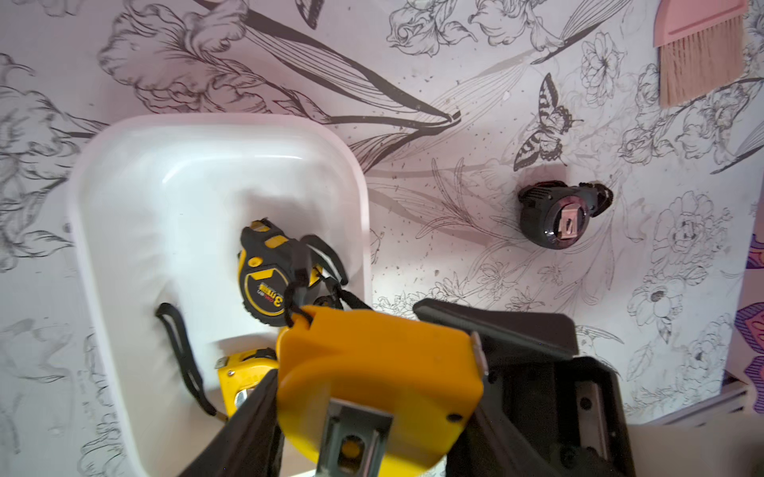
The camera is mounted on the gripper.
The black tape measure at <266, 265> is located 12.5 centimeters from the end effector's fingertips.
